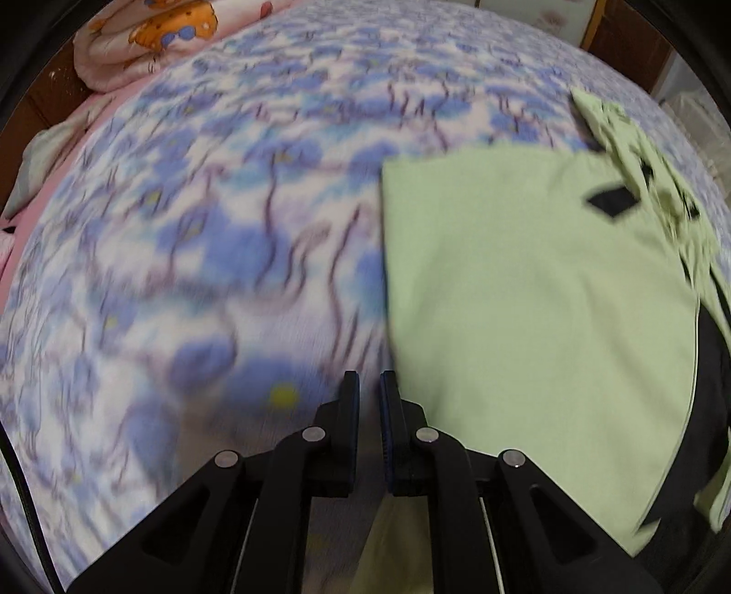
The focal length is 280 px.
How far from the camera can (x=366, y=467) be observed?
0.115m

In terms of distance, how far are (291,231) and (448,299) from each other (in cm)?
9.5

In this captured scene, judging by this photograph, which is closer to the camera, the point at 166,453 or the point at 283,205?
the point at 166,453

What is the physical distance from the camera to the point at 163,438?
0.362ft

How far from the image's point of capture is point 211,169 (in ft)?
0.583

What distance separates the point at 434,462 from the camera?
0.207 feet

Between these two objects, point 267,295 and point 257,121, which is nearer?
point 267,295

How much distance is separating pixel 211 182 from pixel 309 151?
0.077m

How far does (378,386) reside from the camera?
0.422 ft

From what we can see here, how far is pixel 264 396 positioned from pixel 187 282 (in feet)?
0.270

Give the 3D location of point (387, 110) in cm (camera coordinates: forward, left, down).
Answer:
(20.0, -2.0, -17.2)

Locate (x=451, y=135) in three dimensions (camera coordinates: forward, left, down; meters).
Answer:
(0.188, -0.070, -0.141)

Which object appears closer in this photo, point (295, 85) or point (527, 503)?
point (527, 503)

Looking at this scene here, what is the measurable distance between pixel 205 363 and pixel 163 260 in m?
0.080

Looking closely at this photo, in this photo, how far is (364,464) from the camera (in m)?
0.115

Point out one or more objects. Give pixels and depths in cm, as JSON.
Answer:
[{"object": "fleece blanket", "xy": [183, 229], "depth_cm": 15.7}, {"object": "green jacket", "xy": [526, 297], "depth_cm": 13.3}]

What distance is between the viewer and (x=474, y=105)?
207mm

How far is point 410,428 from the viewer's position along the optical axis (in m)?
0.083
